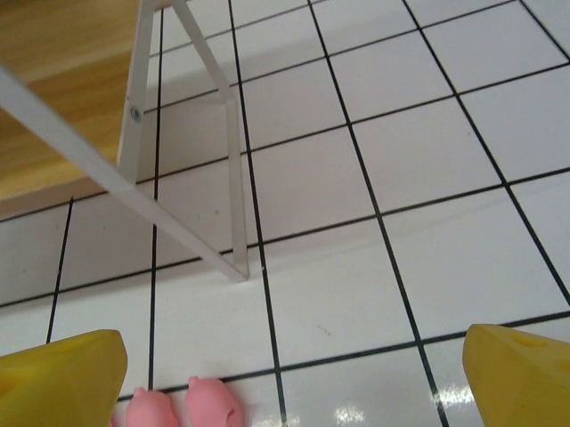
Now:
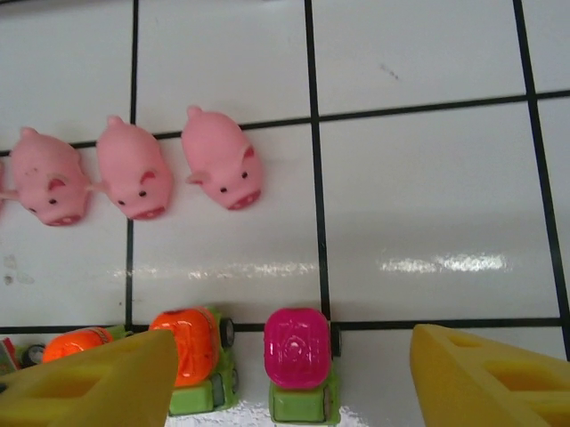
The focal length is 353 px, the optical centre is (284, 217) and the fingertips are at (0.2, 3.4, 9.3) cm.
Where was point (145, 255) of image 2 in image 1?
out of view
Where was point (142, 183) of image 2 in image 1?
out of view
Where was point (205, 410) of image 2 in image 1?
out of view
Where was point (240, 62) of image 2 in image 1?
[224, 328]
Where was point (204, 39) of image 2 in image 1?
[199, 312]
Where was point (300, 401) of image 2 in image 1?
out of view
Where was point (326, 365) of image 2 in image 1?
out of view
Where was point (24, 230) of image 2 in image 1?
out of view
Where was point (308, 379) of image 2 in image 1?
out of view
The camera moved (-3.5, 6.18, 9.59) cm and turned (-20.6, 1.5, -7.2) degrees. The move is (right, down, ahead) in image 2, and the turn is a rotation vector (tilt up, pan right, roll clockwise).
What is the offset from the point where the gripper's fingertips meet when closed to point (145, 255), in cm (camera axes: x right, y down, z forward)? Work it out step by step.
In image 1: out of view, so can't triangulate
Depth ~ 18.1 cm
Right of the camera = (x - centre x) * depth / focal length = (145 - 284) * 18.1 / 353 = -7.1 cm
Down from the camera = (y - centre y) * depth / focal length = (255 - 217) * 18.1 / 353 = 1.9 cm
Offset = (right, down, depth) - fingertips = (-7.1, 1.9, 18.1) - (0.2, 3.4, 9.3) = (-7.3, -1.5, 8.8) cm
If I closed now, would that point be between the fingertips? no
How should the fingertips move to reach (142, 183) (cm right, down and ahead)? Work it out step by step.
In image 1: out of view, so can't triangulate
Depth ~ 16.0 cm
Right of the camera = (x - centre x) * depth / focal length = (142 - 284) * 16.0 / 353 = -6.4 cm
Down from the camera = (y - centre y) * depth / focal length = (183 - 217) * 16.0 / 353 = -1.5 cm
Offset = (right, down, depth) - fingertips = (-6.4, -1.5, 16.0) - (0.2, 3.4, 9.3) = (-6.6, -4.9, 6.7) cm
If I closed now, would that point be between the fingertips? no
